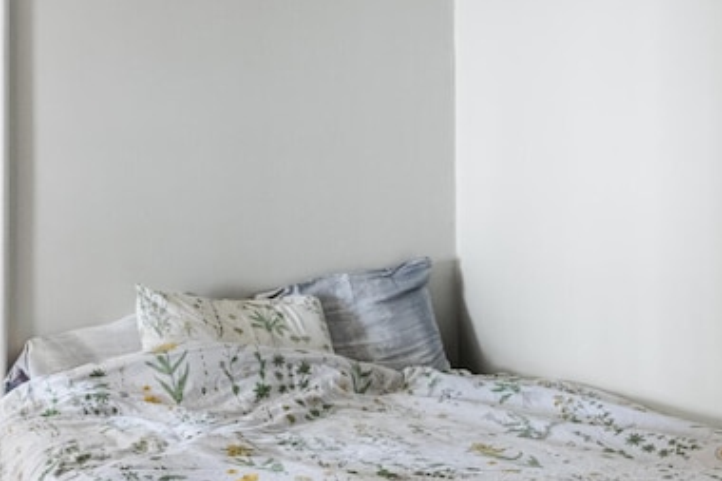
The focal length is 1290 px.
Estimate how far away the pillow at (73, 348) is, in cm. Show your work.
Endpoints: (9, 368), (138, 329)
Physical size ≈ 36.9 cm
Size in the image = sqrt((138 - 9)^2 + (368 - 329)^2) = 135 px
Distance from the camera = focal length * physical size / size in the image = 1290 * 36.9 / 135 = 352.6 cm
